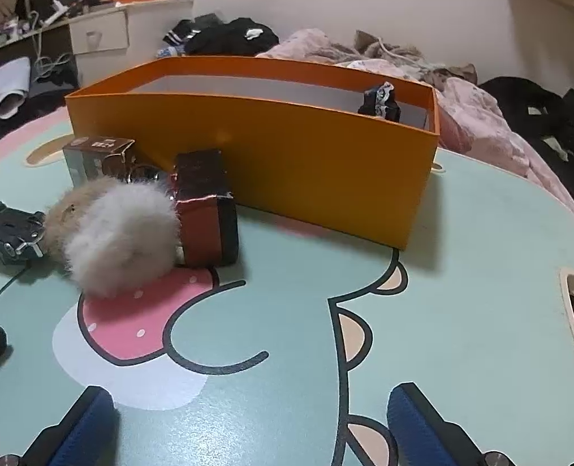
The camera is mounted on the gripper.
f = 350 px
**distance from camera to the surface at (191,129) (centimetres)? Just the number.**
18.0

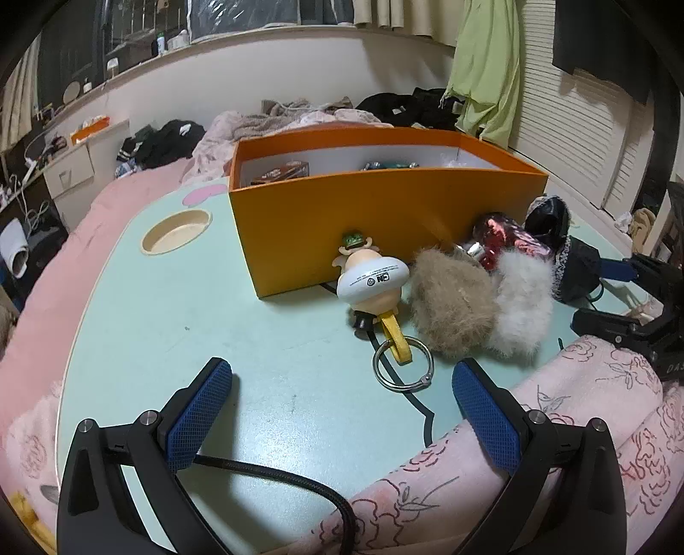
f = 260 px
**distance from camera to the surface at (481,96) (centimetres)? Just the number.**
75.1

